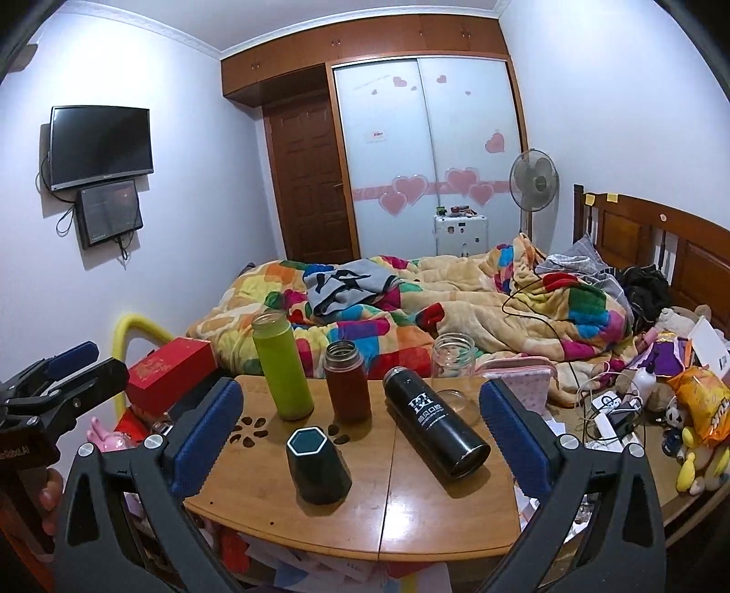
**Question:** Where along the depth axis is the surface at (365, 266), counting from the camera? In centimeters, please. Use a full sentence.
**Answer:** Seen from the camera, the surface at (365, 266) lies at a depth of 113.4 centimeters.

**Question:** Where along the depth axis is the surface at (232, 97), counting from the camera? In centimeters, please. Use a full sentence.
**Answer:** Seen from the camera, the surface at (232, 97) lies at a depth of 197.1 centimeters.

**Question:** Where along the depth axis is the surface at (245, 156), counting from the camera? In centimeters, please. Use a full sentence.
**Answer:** Seen from the camera, the surface at (245, 156) lies at a depth of 236.4 centimeters.

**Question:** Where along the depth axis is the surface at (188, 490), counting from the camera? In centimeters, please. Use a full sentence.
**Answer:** Seen from the camera, the surface at (188, 490) lies at a depth of 6.1 centimeters.

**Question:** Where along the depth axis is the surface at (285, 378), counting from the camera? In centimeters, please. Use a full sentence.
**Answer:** Seen from the camera, the surface at (285, 378) lies at a depth of 41.0 centimeters.

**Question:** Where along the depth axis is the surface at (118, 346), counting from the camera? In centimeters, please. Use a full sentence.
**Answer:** Seen from the camera, the surface at (118, 346) lies at a depth of 101.7 centimeters.

